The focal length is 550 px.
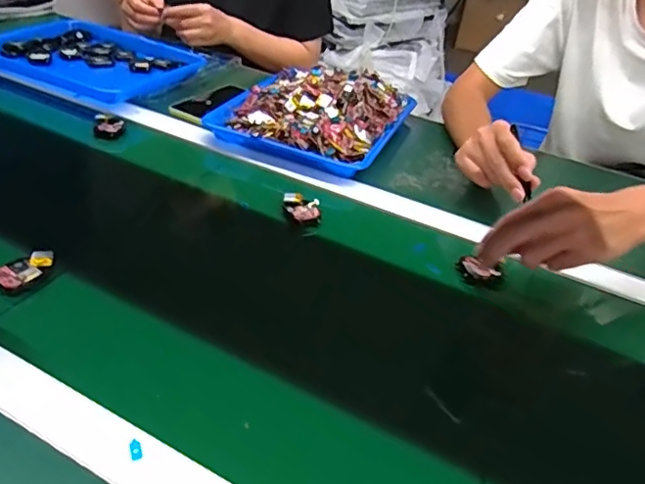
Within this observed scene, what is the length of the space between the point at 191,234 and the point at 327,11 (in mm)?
595

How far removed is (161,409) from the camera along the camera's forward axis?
411 mm

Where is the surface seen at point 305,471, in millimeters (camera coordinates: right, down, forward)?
(-12, 165, 395)

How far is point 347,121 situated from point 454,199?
18.7 cm

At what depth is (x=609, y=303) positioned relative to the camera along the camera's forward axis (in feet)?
3.296

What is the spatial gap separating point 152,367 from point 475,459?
697 mm

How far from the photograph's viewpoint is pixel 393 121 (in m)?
0.809

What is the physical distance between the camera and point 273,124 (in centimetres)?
75.1

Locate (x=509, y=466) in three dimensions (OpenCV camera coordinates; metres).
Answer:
(0.314, 0.378, 0.945)

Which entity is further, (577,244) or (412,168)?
(412,168)

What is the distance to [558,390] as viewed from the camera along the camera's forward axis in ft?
2.976

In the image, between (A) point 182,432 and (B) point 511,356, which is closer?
(A) point 182,432

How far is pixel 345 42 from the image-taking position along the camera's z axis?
4.767 feet

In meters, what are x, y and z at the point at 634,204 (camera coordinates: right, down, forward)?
(0.295, -0.036, 0.537)

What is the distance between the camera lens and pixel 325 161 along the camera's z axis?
2.354 feet

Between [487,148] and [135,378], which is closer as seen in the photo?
[135,378]

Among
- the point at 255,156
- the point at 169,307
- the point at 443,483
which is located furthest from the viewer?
the point at 169,307

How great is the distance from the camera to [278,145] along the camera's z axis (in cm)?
72.3

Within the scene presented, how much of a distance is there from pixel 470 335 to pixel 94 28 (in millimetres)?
850

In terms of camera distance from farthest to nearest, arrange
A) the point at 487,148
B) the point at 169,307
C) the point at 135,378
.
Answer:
the point at 169,307, the point at 487,148, the point at 135,378

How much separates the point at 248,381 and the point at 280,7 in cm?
87.5

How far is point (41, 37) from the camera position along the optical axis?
92.5 cm

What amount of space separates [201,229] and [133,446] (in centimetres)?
97.6
